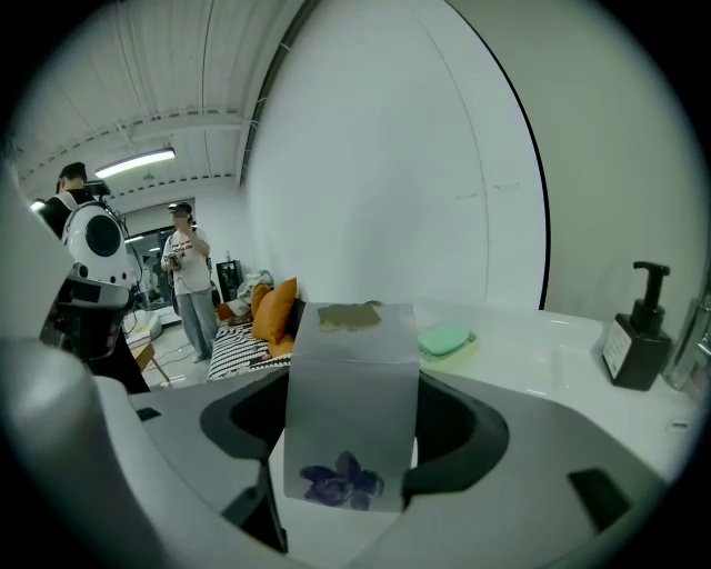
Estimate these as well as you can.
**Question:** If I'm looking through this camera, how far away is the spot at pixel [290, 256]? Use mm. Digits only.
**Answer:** 1066

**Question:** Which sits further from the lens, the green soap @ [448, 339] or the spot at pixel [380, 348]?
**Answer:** green soap @ [448, 339]

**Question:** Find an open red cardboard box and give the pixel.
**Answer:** not found

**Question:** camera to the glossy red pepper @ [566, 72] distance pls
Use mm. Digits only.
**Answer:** glossy red pepper not visible

